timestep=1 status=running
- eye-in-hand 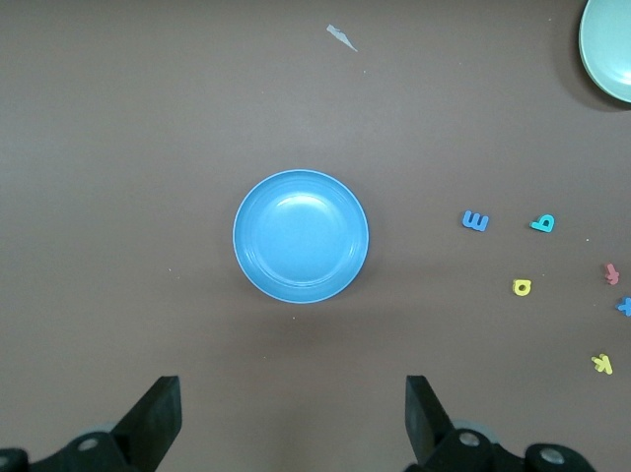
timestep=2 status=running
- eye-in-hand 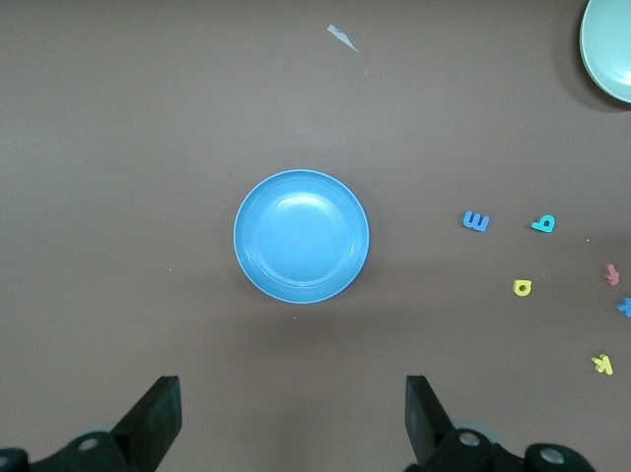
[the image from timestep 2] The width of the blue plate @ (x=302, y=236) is twenty centimetres.
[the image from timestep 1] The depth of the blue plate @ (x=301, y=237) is fifty-seven centimetres.
